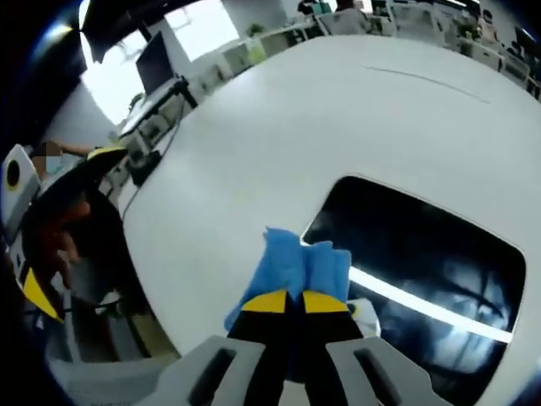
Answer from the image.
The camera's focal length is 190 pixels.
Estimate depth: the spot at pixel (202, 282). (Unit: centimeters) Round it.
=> 16 cm
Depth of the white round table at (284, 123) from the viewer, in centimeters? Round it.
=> 26 cm
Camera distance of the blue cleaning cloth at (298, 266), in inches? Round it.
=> 4 in
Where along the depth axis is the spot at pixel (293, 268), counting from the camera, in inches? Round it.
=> 4 in
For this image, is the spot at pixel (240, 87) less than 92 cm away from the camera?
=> yes
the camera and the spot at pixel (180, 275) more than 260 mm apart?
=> no
